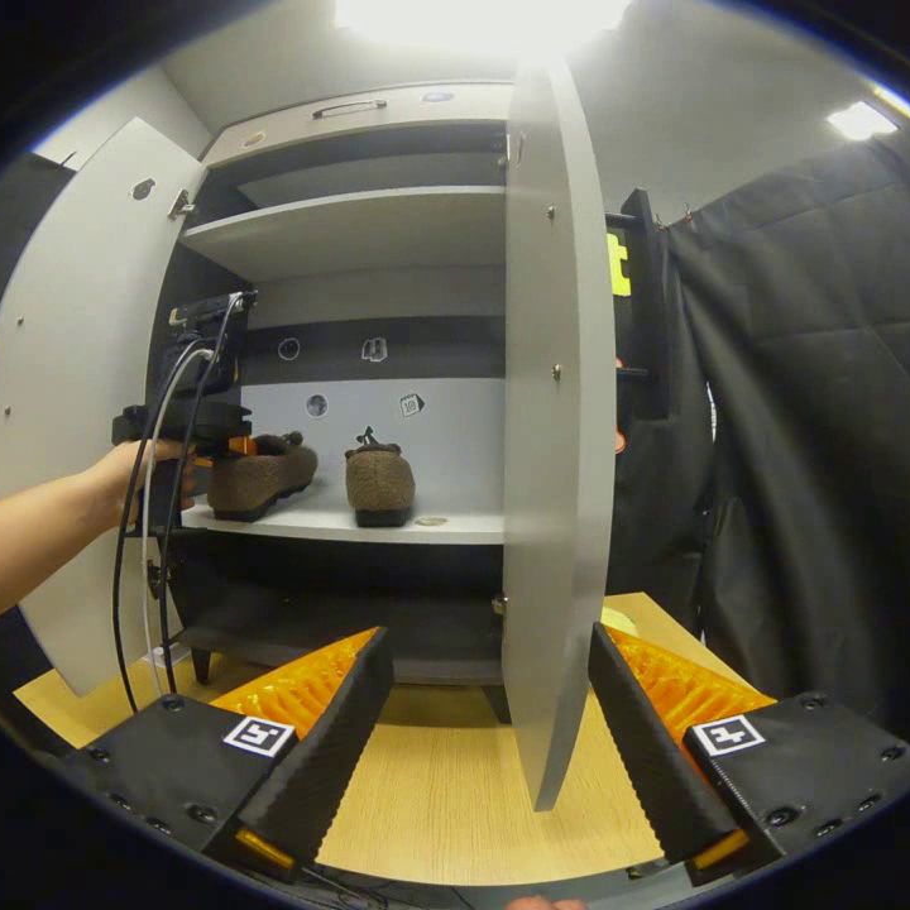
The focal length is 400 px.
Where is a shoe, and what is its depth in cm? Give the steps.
Location: (381, 488)
Endpoints: (345, 481), (413, 481)
Apparent size = 413 − 345 = 68 px
Actual size ≈ 7.6 cm
Distance from the camera = focal length × actual size ÷ apparent size = 400 × 7.6 ÷ 68 = 44.7 cm
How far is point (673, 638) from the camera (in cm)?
69.9
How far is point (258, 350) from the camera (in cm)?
64.5
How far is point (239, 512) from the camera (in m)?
0.401
